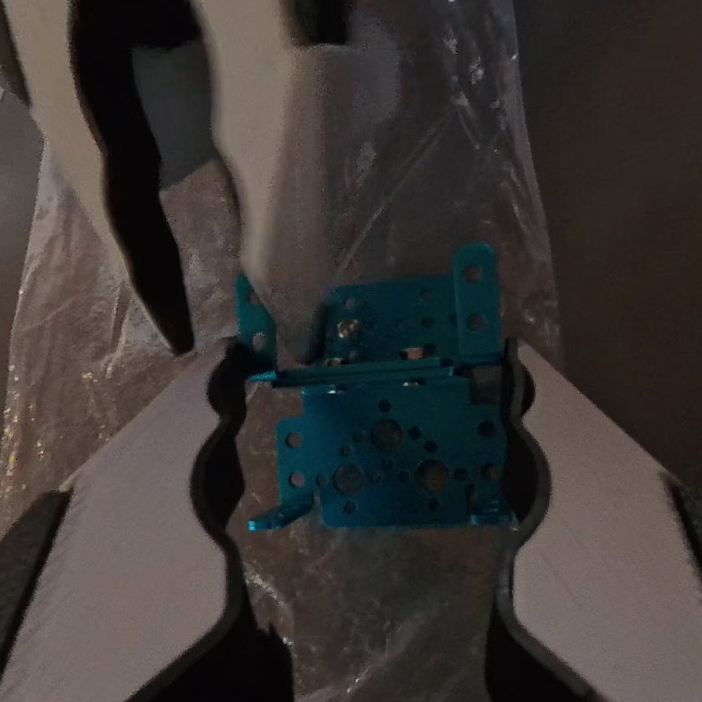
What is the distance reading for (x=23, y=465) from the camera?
0.199 meters

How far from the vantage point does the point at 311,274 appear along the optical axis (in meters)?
0.132

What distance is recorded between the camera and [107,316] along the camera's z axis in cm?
20.9

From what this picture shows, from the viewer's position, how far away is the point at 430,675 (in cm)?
13.6

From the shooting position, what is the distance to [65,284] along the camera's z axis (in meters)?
0.220

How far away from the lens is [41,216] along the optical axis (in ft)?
0.775

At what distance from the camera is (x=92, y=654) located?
66 millimetres
